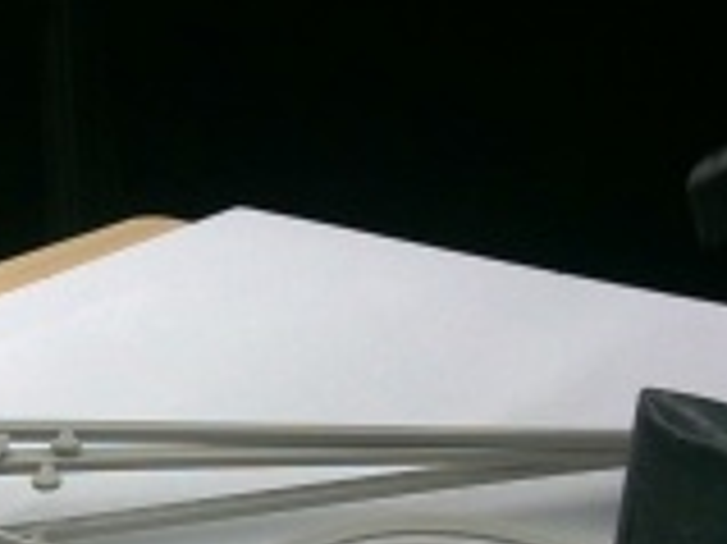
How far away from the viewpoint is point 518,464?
37.2cm

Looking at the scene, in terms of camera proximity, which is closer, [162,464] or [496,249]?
[162,464]

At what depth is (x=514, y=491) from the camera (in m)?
0.395

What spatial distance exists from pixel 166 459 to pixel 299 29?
0.991 m

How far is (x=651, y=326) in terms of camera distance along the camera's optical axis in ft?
1.864

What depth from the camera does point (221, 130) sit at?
136.3 centimetres

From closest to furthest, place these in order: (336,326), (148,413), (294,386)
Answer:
(148,413)
(294,386)
(336,326)

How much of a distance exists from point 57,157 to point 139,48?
8.76 inches

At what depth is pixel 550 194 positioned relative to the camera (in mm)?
1136

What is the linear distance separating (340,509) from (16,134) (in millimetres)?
1265

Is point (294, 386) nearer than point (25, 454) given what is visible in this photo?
No

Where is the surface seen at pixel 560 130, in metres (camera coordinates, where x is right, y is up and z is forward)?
(0.197, 0.145, 1.115)

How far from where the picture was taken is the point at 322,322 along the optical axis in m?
0.550

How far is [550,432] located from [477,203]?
825mm

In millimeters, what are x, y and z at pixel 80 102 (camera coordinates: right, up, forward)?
(-416, 251, 1436)

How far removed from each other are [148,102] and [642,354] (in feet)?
3.395

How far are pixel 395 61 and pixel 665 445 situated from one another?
3.699 ft

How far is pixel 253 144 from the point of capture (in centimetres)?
134.0

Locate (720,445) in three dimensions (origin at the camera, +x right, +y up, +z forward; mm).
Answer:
(30, -15, 91)

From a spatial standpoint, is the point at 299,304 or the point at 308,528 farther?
the point at 299,304

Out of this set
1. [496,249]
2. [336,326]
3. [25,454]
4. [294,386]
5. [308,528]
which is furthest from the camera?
[496,249]

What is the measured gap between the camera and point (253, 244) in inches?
26.37

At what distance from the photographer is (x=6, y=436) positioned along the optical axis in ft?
1.063
